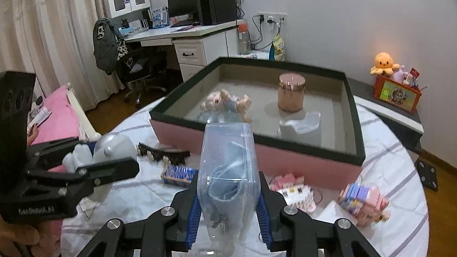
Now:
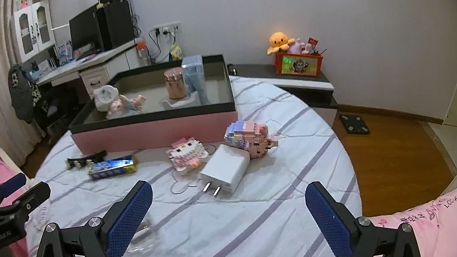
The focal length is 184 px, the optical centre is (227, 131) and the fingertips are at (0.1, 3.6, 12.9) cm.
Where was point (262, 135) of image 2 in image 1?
[380, 210]
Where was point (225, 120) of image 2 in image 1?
[345, 173]
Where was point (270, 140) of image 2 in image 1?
[383, 216]
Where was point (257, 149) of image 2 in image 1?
[367, 221]
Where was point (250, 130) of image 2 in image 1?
[373, 202]
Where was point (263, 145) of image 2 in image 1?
[374, 219]
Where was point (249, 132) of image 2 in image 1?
[371, 205]
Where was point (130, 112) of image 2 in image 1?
[230, 114]
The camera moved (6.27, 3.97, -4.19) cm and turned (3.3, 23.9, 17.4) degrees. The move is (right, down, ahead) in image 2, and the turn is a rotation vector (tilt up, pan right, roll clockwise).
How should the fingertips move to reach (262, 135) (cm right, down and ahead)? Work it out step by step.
Same point in image 1: (380, 210)
Lens distortion: too large to triangulate
Estimated depth: about 20.4 cm
Right of the camera = (x - centre x) * depth / focal length = (262 - 227) * 20.4 / 184 = 3.9 cm
Down from the camera = (y - centre y) * depth / focal length = (135 - 131) * 20.4 / 184 = 0.4 cm
From the fingertips = (right, down, depth) - fingertips = (3.9, 0.4, 20.4) - (0.1, 3.6, 12.9) = (3.8, -3.2, 7.5) cm
Between the fingers? no
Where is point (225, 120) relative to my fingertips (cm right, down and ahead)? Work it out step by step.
Same point in image 1: (345, 173)
Lens distortion: too large to triangulate
Estimated depth: about 24.1 cm
Right of the camera = (x - centre x) * depth / focal length = (225 - 227) * 24.1 / 184 = -0.3 cm
Down from the camera = (y - centre y) * depth / focal length = (120 - 131) * 24.1 / 184 = -1.4 cm
From the fingertips = (right, down, depth) - fingertips = (-0.3, -1.4, 24.1) - (0.1, 3.6, 12.9) = (-0.4, -5.0, 11.2) cm
Between the fingers? no
